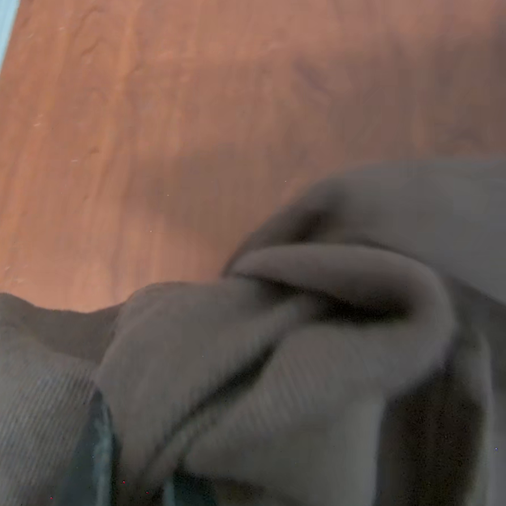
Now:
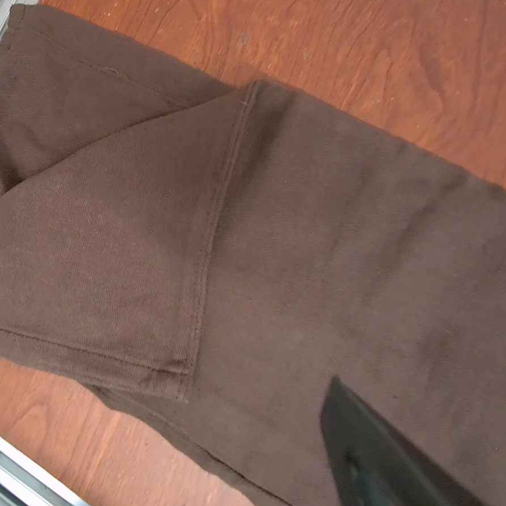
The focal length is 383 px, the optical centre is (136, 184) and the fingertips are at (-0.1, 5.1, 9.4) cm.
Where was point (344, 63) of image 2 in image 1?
[235, 96]
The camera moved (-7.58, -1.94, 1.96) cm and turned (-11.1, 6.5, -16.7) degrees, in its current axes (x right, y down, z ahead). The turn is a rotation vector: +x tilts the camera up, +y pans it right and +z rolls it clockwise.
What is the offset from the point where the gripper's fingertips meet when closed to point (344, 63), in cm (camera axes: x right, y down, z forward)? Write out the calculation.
Match in image 1: (235, 96)
Lens distortion: small
Corrected for the turn = (235, 96) rotated by (11.1, -6.5, 16.7) degrees = (227, 46)
Disparity in x = 227 − 344 = -117 px
Pixels from centre = 227 − 136 = 91 px
Depth = (focal length × move right − pixels from centre × move ahead) ÷ disparity = (383 × (-7.58) − 91 × 1.96) ÷ (-117) = (-2903.14 − 178.36) ÷ (-117) = -3081.5 ÷ (-117) = 26.3 cm
Right of the camera ≈ 14.3 cm
Down from the camera ≈ -7.8 cm
From the fingertips = (right, down, depth) − fingertips = (14.3, -7.8, 26.3) − (-0.1, 5.1, 9.4) = (14.4, -12.9, 16.9) cm
Between the fingers? no
